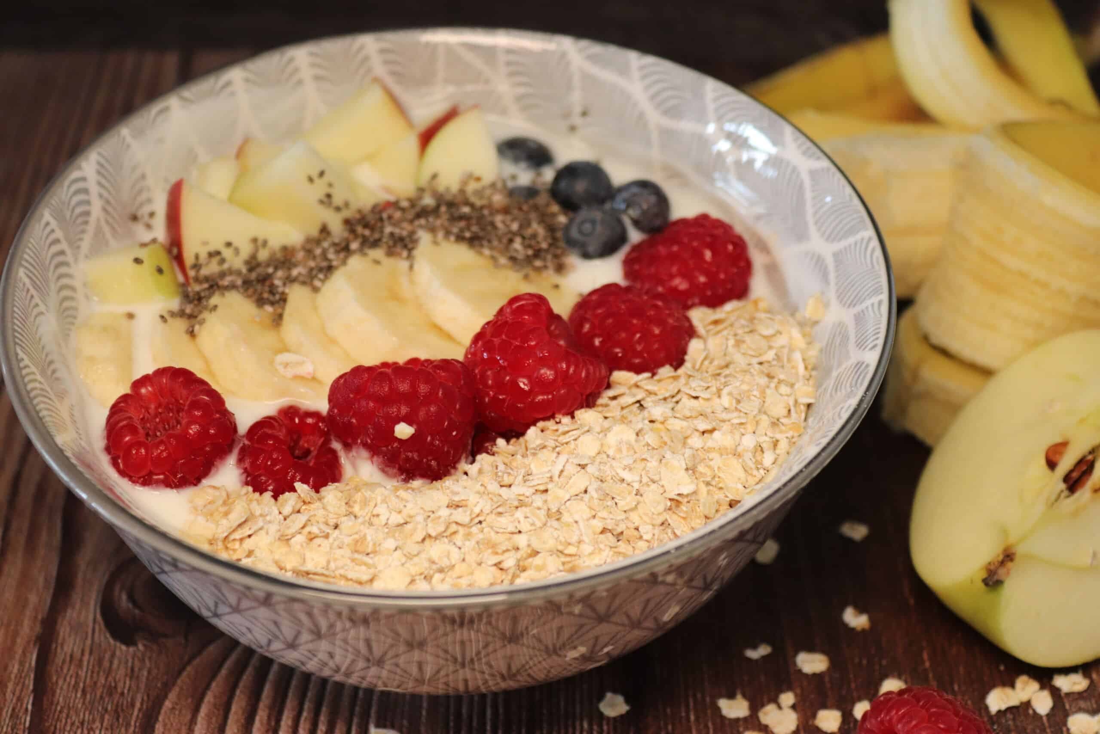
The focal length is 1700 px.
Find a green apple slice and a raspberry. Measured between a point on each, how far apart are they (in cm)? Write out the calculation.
Green apple slice: pixel (132, 275), depth ≈ 30.5 cm
Raspberry: pixel (404, 410), depth ≈ 27.0 cm
Difference in the image plane ≈ 5.7 cm
Depth difference = 30.5 − 27.0 = 3.5 cm
Straight-line distance = √(difference in the image plane² + depth difference²) = √(5.7² + 3.5²) = 6.7 cm
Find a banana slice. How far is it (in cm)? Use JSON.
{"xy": [474, 287], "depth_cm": 30.5}
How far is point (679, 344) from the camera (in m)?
0.29
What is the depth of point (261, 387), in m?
0.29
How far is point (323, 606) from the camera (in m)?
0.24
